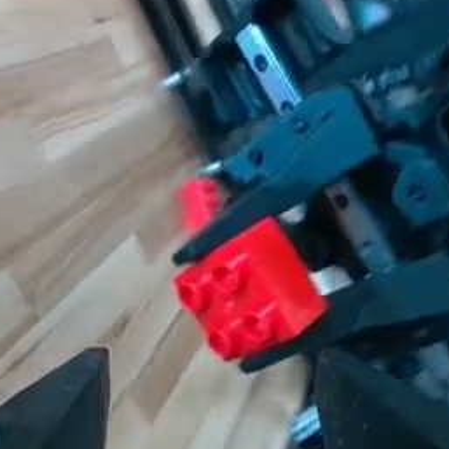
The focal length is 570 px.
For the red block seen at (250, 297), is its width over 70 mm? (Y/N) N
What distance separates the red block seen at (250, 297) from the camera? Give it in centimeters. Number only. 17.3
